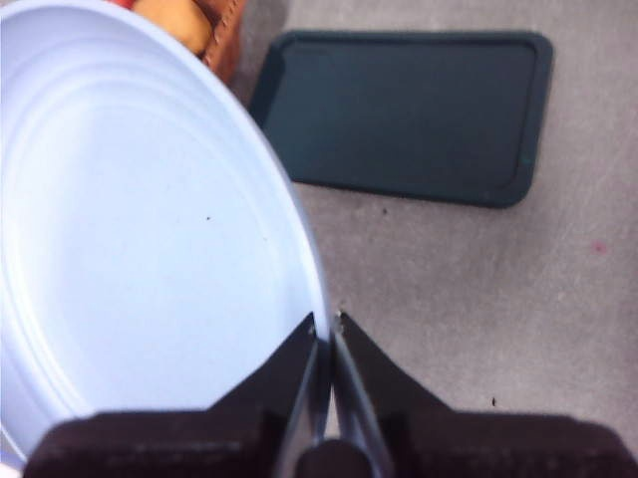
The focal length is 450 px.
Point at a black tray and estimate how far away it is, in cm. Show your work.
Pixel: (413, 115)
Opposite edges: (255, 89), (540, 123)
Span in the image = sqrt((540 - 255)^2 + (123 - 89)^2) = 287 px
Actual span: about 27.1 cm
Distance = focal length * actual span / span in the image = 450 * 27.1 / 287 = 42.5 cm
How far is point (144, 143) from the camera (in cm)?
16.1
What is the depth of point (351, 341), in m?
0.109
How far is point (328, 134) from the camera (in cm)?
42.2
